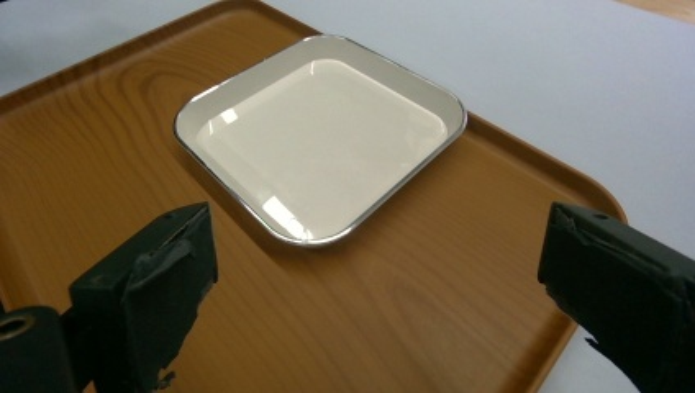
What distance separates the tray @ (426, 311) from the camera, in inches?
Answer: I'd say 7 in.
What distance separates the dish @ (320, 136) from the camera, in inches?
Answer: I'd say 10 in.
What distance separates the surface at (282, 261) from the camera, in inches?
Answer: I'd say 8 in.
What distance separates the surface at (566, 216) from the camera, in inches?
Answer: I'd say 3 in.
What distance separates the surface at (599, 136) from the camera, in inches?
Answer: I'd say 9 in.
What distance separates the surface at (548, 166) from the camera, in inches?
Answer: I'd say 8 in.
